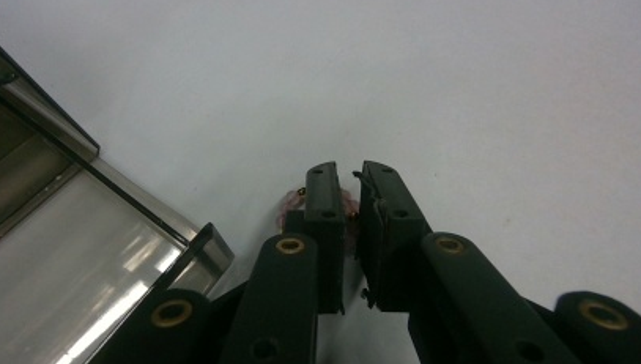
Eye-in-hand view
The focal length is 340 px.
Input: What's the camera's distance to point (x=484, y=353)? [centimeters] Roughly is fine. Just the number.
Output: 5
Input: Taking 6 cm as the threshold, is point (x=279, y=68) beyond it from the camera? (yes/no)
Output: yes
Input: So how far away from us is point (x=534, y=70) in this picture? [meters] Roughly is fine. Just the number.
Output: 0.15
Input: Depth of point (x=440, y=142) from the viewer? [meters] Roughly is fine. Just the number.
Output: 0.13
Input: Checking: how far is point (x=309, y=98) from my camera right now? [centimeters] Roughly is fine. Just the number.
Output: 14
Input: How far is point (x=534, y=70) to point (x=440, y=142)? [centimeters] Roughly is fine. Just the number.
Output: 6
